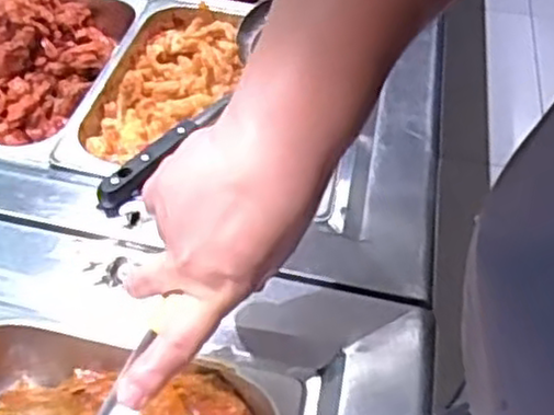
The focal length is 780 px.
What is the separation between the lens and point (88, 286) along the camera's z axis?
60.1cm

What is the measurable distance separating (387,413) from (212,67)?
435 mm

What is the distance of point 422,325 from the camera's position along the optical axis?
23.34 inches

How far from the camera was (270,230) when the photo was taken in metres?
0.403

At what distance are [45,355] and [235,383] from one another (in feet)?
0.486

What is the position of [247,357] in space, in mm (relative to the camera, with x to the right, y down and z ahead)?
(-23, 107, 575)

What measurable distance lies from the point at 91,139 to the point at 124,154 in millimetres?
36

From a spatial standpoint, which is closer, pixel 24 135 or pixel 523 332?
pixel 523 332

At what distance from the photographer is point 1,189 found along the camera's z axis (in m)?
0.662

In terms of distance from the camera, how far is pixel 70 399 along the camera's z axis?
565 millimetres

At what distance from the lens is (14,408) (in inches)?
21.84

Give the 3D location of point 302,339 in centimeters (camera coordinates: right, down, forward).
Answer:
(1.6, 9.6, 58.6)

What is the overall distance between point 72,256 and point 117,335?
3.24 inches

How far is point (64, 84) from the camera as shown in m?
0.825

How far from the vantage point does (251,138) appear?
0.388 meters

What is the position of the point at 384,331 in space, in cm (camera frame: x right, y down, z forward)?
(7.6, 8.9, 58.8)

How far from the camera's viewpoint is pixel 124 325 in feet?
1.888

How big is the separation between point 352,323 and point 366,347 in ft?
0.084
